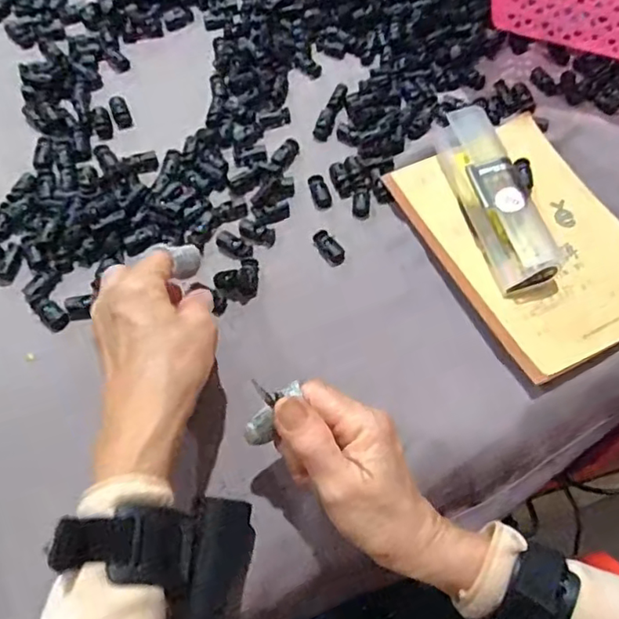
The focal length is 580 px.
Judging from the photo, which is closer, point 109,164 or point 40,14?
point 109,164

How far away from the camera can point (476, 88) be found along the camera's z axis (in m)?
0.523

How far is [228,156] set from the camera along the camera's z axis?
1.644ft

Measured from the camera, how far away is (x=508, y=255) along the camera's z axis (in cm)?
42.2

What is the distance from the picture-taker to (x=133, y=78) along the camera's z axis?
1.829 feet

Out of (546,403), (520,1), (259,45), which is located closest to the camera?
(546,403)

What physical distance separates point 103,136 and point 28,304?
162 millimetres

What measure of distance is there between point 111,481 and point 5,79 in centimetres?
42.3

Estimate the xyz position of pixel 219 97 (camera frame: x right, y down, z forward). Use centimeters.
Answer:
(-7.2, -18.2, 53.6)

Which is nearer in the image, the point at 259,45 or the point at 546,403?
the point at 546,403

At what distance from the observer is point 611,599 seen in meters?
0.290

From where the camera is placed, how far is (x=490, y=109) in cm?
51.5

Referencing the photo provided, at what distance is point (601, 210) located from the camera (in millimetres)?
443

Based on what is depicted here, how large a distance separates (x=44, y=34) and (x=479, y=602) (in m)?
0.596

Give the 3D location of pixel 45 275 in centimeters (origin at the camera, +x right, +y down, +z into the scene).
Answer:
(-18.4, -2.2, 45.2)

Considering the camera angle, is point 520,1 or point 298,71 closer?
point 520,1

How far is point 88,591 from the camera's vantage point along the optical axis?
26.2 cm

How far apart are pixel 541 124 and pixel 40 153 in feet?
1.350

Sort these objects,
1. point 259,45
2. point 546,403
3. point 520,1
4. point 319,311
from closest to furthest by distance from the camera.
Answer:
point 546,403 < point 319,311 < point 520,1 < point 259,45

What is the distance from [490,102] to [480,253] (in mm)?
168

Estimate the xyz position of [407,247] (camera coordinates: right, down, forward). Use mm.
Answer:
(79, -47, 450)

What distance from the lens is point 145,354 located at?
32.4cm

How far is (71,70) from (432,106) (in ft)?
1.027
